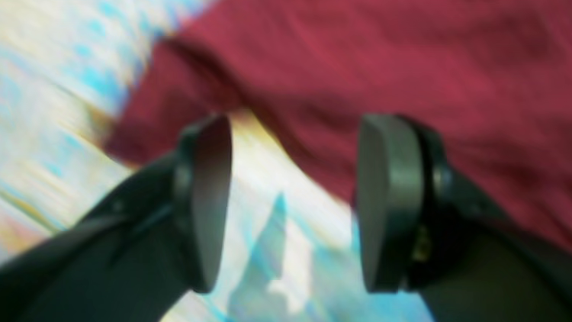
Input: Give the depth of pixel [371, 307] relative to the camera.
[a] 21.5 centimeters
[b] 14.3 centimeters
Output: [a] 21.5 centimeters
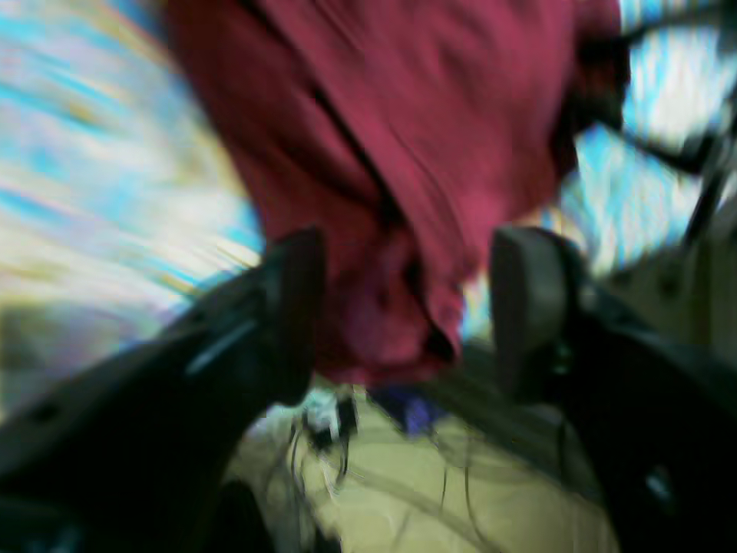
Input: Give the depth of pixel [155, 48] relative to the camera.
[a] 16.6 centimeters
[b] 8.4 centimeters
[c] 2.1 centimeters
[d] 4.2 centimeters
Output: [a] 16.6 centimeters
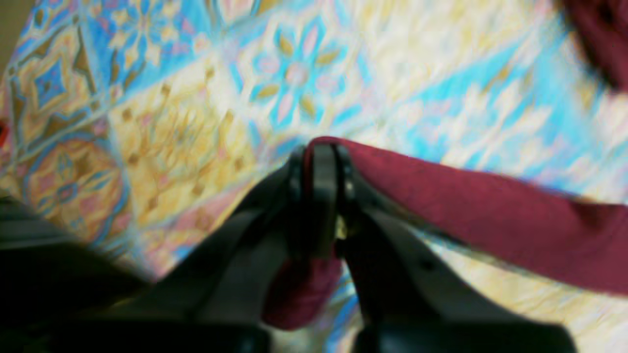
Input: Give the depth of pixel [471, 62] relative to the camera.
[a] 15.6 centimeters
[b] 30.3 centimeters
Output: [a] 15.6 centimeters
